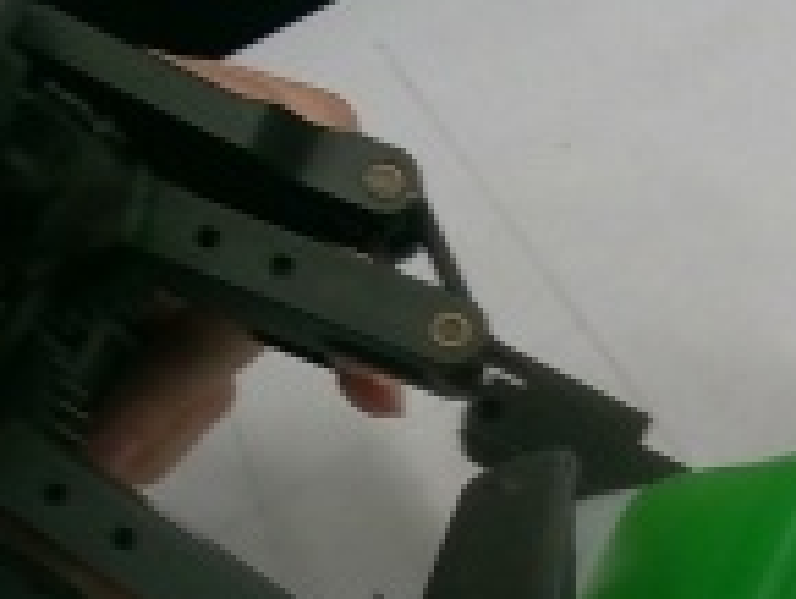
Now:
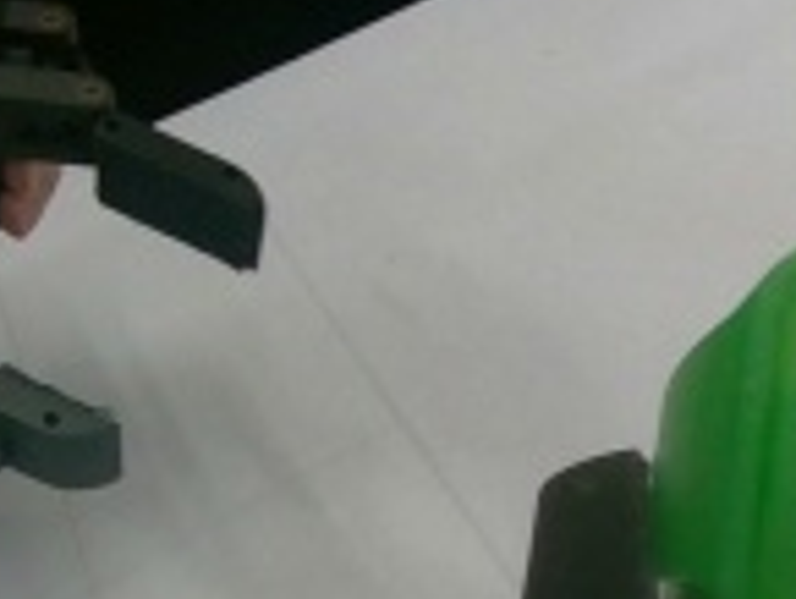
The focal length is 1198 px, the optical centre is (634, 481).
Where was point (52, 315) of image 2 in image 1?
hidden
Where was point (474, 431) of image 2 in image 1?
[662, 334]
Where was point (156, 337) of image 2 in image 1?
hidden
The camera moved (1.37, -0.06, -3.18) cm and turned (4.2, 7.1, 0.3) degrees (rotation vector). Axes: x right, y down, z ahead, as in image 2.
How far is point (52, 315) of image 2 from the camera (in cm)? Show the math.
In image 1: hidden, so can't triangulate
Estimated depth: about 40.6 cm
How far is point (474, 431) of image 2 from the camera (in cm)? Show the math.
In image 1: (662, 334)
Lens distortion: small
Corrected for the turn = (662, 334) rotated by (-4.2, -7.1, -0.3) degrees = (513, 422)
Shift in x = 513 - 474 = 39 px
Pixels from centre = 513 - 634 = -121 px
Depth = (focal length * move right - pixels from centre * move ahead) / shift = (1198 * 1.37 - (-121) * (-3.18)) / 39 = (1641.26 - 384.78) / 39 = 1256.48 / 39 = 32.2 cm
